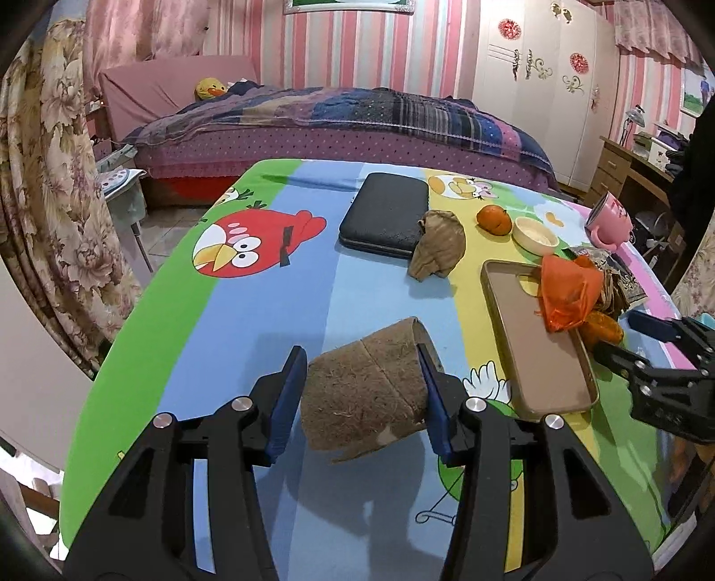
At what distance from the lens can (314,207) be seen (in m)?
0.300

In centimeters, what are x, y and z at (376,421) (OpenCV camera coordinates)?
(0.7, 5.0, 9.2)

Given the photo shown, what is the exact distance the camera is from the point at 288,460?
0.117 metres

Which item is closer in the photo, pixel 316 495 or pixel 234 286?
pixel 316 495

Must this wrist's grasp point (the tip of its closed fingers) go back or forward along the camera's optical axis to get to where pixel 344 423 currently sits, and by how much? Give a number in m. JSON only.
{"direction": "back", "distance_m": 0.034}

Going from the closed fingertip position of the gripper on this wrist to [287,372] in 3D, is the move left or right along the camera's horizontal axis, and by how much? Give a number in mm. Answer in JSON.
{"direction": "left", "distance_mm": 24}

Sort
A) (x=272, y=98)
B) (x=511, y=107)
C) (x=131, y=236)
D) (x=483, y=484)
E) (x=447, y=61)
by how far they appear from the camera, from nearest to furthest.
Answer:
(x=483, y=484)
(x=131, y=236)
(x=272, y=98)
(x=511, y=107)
(x=447, y=61)

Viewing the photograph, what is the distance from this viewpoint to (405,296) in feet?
0.681

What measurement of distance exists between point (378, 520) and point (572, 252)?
35.2 centimetres

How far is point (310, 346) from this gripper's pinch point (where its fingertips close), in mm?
49

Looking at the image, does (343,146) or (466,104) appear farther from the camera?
(466,104)

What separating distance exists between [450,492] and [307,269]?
18.9cm

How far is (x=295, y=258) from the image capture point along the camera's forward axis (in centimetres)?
23.3

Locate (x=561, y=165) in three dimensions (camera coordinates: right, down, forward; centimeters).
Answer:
(198.2, -115.5, 195.5)

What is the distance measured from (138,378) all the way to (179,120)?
1457mm

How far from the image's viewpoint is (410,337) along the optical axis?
108mm

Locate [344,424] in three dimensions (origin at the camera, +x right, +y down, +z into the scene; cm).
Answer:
(-0.5, 5.3, 9.6)

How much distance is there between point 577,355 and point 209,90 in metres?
2.444

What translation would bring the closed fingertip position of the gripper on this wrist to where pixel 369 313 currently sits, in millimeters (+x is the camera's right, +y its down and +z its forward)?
(9, -15, 63)

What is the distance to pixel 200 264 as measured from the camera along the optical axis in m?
0.221

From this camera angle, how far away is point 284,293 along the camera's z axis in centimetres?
20.2

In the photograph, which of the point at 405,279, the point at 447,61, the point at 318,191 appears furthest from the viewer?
the point at 447,61

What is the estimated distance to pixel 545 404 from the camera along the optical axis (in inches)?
5.31

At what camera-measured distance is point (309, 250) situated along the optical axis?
242 mm

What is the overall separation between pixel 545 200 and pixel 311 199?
37.9 cm

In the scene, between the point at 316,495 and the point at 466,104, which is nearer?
the point at 316,495

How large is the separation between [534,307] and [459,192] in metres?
0.208
